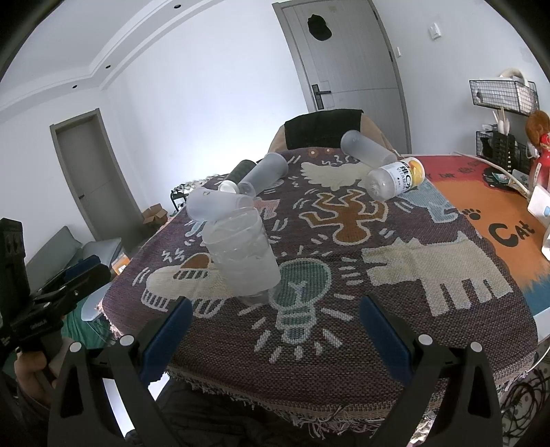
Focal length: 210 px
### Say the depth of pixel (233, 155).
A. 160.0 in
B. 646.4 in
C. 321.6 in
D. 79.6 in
D

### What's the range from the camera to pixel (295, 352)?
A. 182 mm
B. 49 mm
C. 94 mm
A

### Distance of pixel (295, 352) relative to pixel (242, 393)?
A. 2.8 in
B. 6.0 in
A

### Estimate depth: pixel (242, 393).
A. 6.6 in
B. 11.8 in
A

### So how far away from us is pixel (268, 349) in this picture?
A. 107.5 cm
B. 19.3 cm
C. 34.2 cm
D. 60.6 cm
B

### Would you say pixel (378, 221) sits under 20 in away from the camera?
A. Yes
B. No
A

